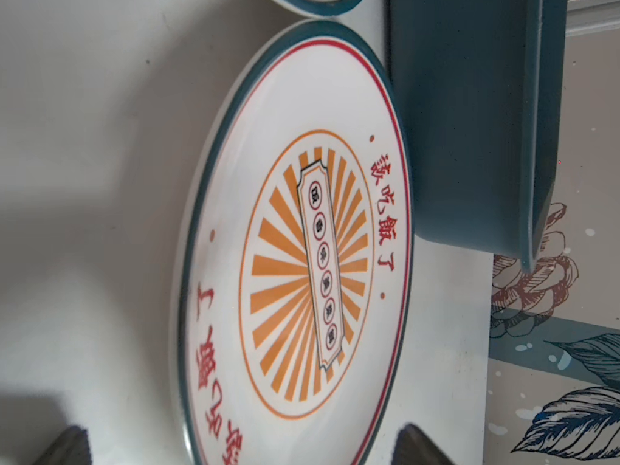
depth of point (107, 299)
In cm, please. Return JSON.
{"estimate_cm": 9}
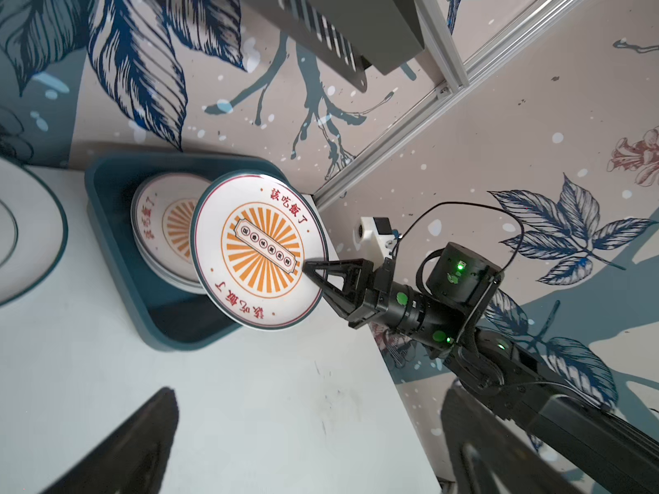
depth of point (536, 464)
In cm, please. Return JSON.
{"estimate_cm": 7}
